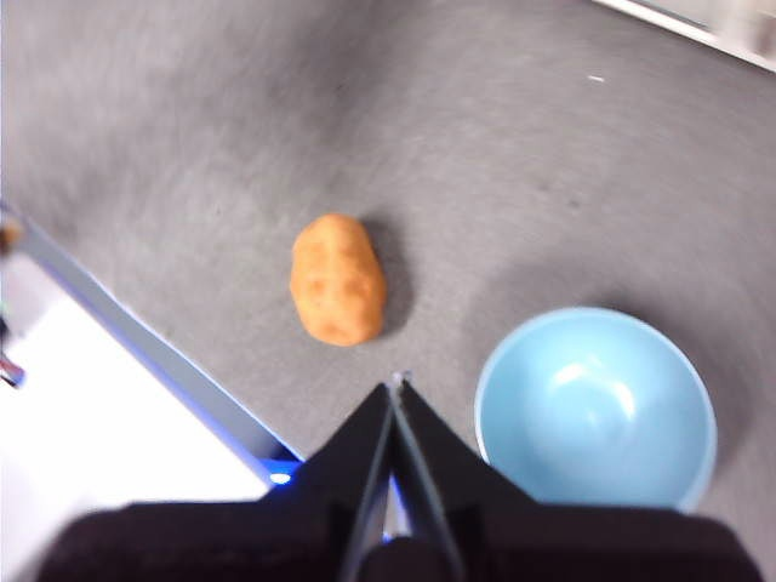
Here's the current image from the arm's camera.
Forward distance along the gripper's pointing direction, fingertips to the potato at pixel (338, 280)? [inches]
Along the gripper's pointing direction, the potato at pixel (338, 280) lies ahead of the fingertips by 8.8 inches.
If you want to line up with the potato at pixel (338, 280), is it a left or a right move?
Compared with the jaws, the potato at pixel (338, 280) is off to the left.
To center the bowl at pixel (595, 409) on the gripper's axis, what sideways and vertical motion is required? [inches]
In gripper coordinates, pointing the fingers straight at the bowl at pixel (595, 409) calls for a shift of 4.9 inches right and 4.8 inches down.
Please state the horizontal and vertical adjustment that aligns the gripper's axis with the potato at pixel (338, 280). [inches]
To center the potato at pixel (338, 280) on the tool axis, the gripper moves 1.5 inches left and 2.1 inches down.
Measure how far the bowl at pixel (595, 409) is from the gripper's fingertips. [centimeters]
Straight-line range from the fingertips to the bowl at pixel (595, 409): 25.0 centimeters.
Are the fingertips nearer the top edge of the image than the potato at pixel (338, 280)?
No.
